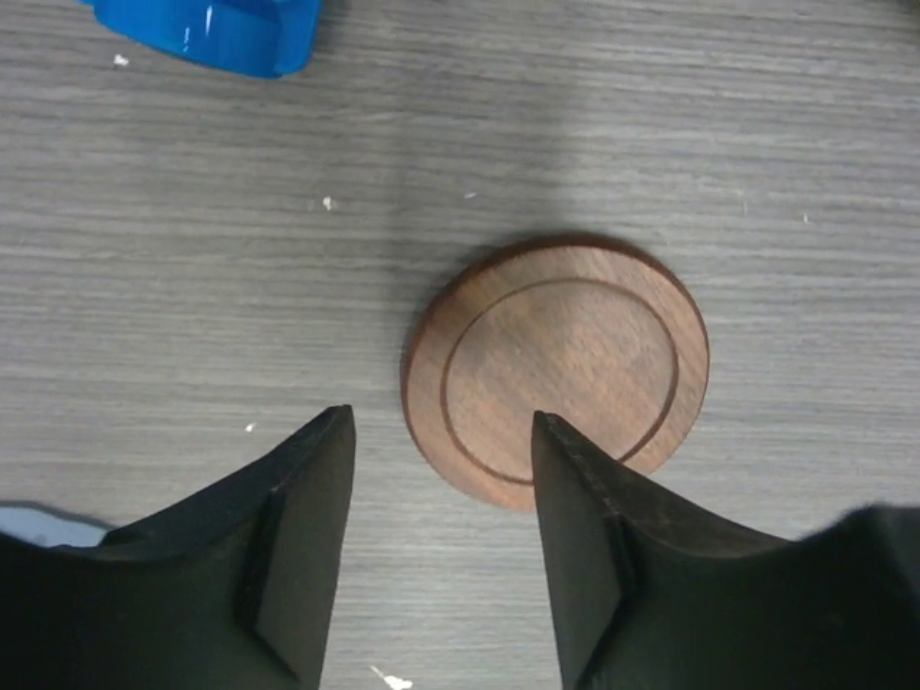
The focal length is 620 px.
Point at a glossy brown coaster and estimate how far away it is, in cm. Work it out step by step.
Pixel: (564, 329)
Edge pixels: (405, 414), (701, 321)
Apparent size = sqrt((701 - 405)^2 + (414 - 321)^2) = 310 px
Actual size ≈ 8.8 cm
Depth = focal length * actual size / apparent size = 620 * 8.8 / 310 = 17.6 cm
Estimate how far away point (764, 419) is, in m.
0.197
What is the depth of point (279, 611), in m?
0.085
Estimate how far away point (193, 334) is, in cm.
17.2
